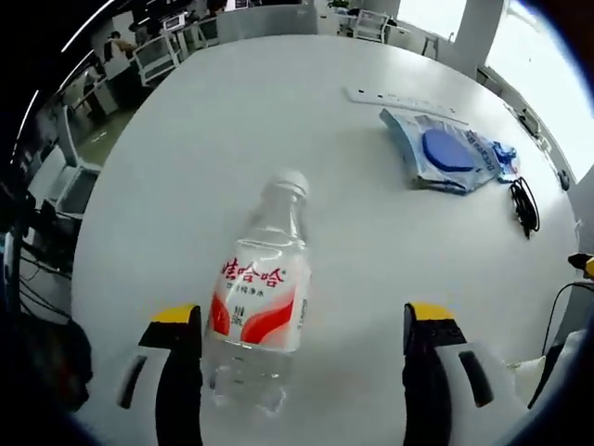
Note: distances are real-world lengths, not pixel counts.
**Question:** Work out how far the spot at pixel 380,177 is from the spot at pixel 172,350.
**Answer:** 21.8cm

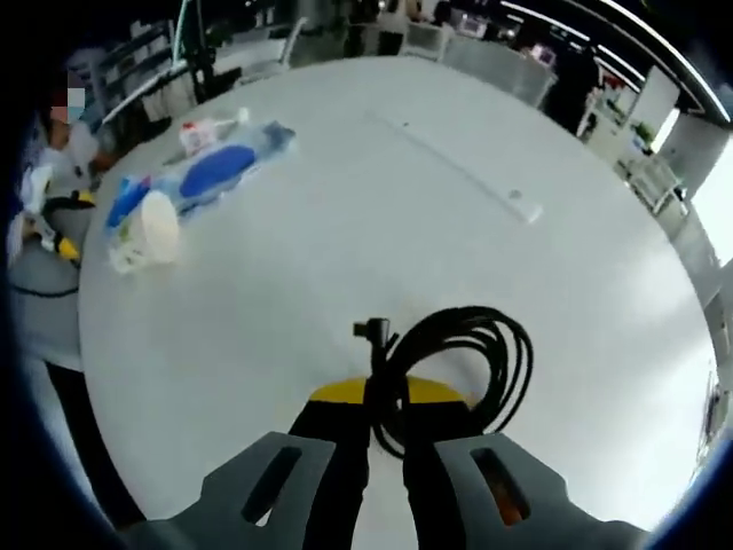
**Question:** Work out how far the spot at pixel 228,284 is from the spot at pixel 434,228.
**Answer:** 19.9cm

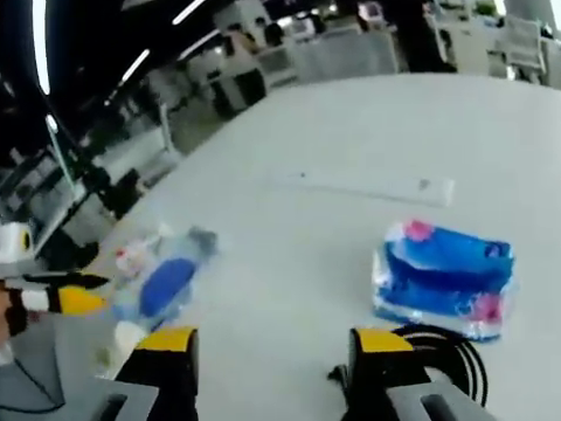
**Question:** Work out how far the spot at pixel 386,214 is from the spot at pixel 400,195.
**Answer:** 3.8cm

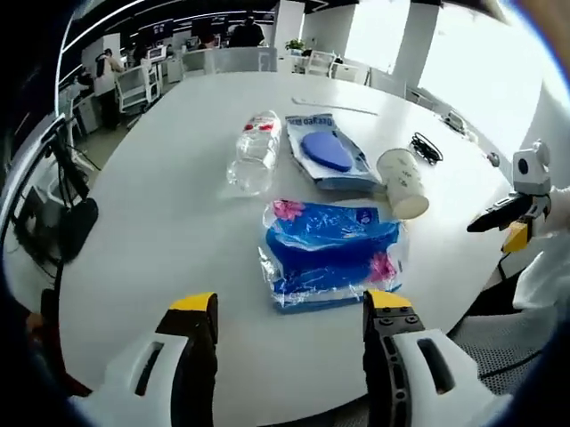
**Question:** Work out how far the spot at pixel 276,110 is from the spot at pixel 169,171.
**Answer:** 28.6cm

